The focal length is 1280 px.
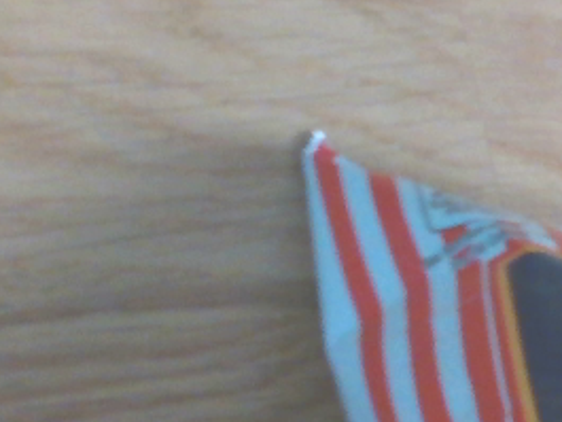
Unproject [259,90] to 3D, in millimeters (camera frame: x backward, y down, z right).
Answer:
(-214, -20, -4)

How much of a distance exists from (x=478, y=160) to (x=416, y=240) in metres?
0.051

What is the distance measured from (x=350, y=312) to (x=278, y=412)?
0.022 m

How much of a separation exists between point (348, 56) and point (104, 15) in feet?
0.147

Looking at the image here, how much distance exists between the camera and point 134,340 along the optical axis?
7.52 inches

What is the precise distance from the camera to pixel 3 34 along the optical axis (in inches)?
7.69

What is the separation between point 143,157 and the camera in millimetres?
200

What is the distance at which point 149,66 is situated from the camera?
205mm

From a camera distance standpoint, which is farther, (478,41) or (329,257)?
(478,41)

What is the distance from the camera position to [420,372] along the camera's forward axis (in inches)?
6.75

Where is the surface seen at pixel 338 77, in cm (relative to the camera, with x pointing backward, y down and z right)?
(-22.2, -2.3, 1.0)

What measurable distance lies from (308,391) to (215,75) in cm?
5.4

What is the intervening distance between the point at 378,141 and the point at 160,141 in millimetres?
41

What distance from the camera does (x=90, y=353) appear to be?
7.37 inches

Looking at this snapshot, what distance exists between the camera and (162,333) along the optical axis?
0.193m

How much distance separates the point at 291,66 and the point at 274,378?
5.4 centimetres

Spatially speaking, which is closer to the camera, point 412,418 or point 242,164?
point 412,418

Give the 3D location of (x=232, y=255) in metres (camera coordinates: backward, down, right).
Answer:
(-0.203, 0.007, -0.008)

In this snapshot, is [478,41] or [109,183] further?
[478,41]

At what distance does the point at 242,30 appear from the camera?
8.50 inches

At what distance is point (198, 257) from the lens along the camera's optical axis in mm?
200
